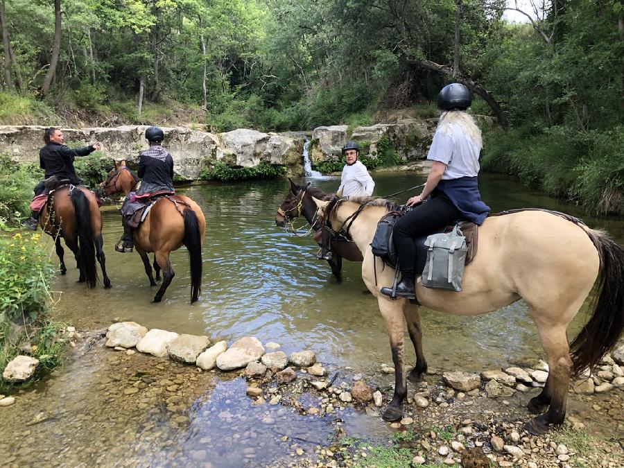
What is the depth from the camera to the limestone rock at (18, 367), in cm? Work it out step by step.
Edge pixels: (4, 369), (36, 369)
True size across the view ≈ 31.6 cm
Size in pixels = 36 − 4 = 32 px
Focal length ≈ 400 px
Depth = focal length × true size ÷ size in pixels = 400 × 31.6 ÷ 32 = 395.0 cm
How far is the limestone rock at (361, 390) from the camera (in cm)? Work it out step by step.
Edge pixels: (361, 380), (361, 402)
True size across the view ≈ 21.2 cm
Size in pixels = 402 − 380 = 22 px
Depth = focal length × true size ÷ size in pixels = 400 × 21.2 ÷ 22 = 385.5 cm
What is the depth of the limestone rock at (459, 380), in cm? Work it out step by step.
Edge pixels: (442, 379), (480, 384)
True size across the view ≈ 37.5 cm
Size in pixels = √((480 − 442)² + (384 − 379)²) = 38 px
Depth = focal length × true size ÷ size in pixels = 400 × 37.5 ÷ 38 = 394.7 cm
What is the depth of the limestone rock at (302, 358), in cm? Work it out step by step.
Edge pixels: (288, 359), (316, 358)
True size across the view ≈ 30.6 cm
Size in pixels = √((316 − 288)² + (359 − 358)²) = 28 px
Depth = focal length × true size ÷ size in pixels = 400 × 30.6 ÷ 28 = 437.1 cm
